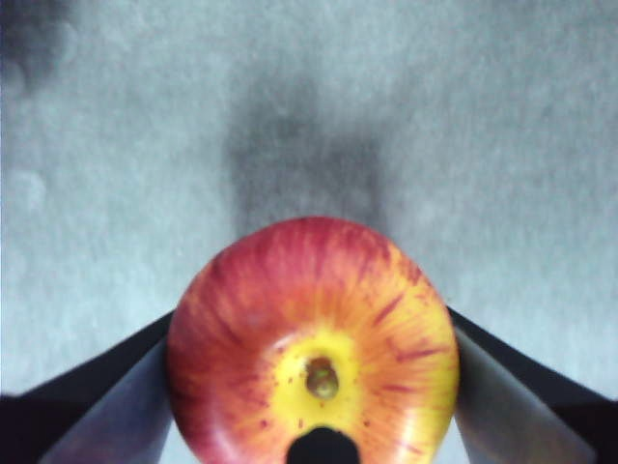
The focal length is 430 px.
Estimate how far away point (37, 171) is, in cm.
16.0
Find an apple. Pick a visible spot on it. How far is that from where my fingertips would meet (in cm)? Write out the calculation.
Where the fingertips would meet: pixel (316, 314), depth ~ 13.4 cm
Apple: pixel (310, 328), depth ~ 8.9 cm
Ahead = object depth - fingertip depth = 8.9 - 13.4 = -4.5 cm
Right of the fingertips ~ -0.1 cm
Down from the fingertips ~ -0.6 cm
Total distance = sqrt(ahead**2 + right**2 + down**2) = sqrt((-4.5)**2 + (-0.1)**2 + (-0.6)**2) = 4.5 cm
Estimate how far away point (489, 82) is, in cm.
14.2
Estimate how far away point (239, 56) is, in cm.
14.8
